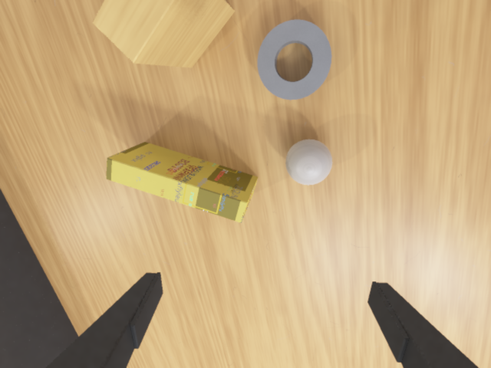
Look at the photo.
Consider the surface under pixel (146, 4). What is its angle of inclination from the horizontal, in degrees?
0 deg

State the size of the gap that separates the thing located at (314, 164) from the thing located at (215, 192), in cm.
3.5 cm

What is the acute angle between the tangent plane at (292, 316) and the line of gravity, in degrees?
90 deg

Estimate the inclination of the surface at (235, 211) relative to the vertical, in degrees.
90 deg

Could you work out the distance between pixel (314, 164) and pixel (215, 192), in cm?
9.0 cm

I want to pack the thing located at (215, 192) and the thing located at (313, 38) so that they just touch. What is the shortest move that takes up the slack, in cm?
8.6 cm

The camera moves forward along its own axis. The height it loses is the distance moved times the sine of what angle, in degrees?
66 deg

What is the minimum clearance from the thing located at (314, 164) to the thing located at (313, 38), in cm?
3.7 cm

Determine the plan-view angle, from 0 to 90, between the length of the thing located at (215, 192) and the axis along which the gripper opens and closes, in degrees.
13 deg

